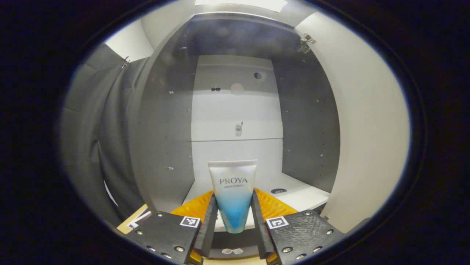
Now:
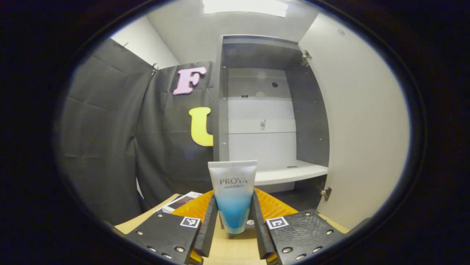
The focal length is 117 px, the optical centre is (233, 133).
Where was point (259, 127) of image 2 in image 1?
[234, 131]
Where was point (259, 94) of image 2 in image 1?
[235, 86]
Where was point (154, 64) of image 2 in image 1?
[126, 57]
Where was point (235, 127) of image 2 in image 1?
[200, 131]
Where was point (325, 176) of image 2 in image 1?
[323, 205]
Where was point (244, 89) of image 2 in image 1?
[215, 80]
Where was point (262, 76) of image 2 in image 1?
[241, 65]
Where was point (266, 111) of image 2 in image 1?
[243, 110]
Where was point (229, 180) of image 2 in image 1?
moved
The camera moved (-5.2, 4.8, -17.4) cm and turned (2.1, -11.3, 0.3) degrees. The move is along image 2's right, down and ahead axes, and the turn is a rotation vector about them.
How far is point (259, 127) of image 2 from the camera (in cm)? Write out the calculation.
Match in image 1: (234, 131)
Lens distortion: small
With the camera's turn undone = (234, 131) rotated by (-2.1, 11.3, -0.3) degrees = (257, 135)
Parallax in y = 135 - 127 = 8 px, too small to triangulate
Depth by eye ≈ 62.7 cm
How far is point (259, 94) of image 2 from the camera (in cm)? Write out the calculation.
Match in image 1: (235, 86)
Lens distortion: too large to triangulate
Depth by eye ≈ 65.8 cm
